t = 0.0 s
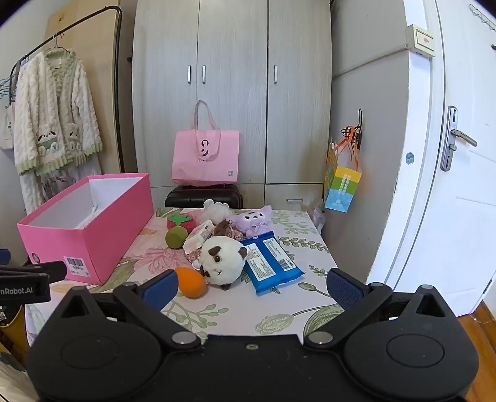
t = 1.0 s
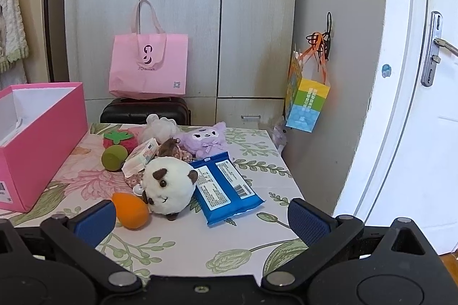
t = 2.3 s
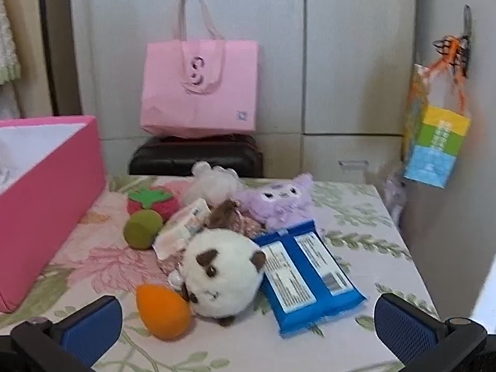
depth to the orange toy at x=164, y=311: 30.2 cm
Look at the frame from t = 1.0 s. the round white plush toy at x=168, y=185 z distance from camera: 30.9 cm
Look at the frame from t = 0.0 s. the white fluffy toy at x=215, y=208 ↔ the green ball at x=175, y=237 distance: 12.2 cm
